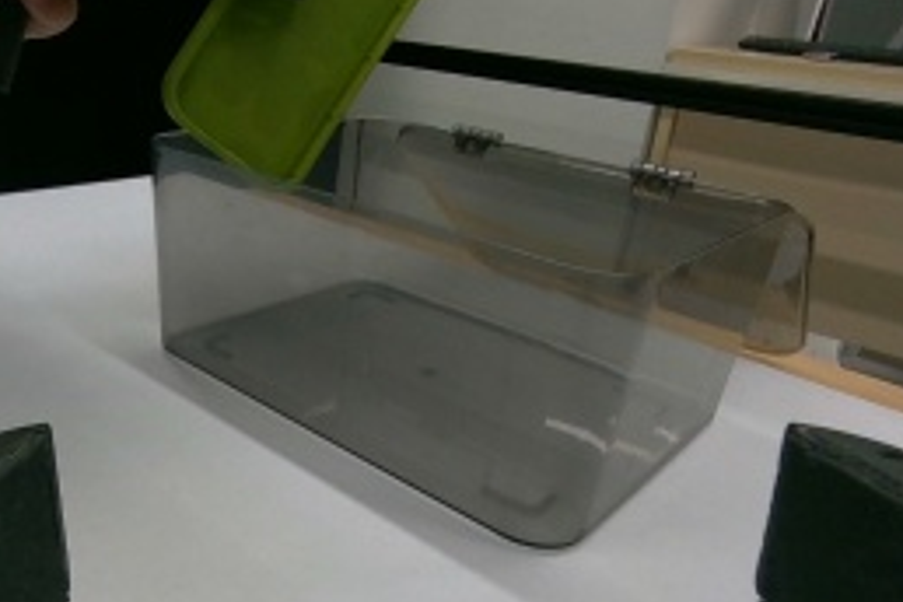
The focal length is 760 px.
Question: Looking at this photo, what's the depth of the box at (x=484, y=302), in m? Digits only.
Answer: 0.23

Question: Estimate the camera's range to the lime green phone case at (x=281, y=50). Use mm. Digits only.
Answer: 332

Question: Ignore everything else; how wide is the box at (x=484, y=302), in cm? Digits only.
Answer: 25

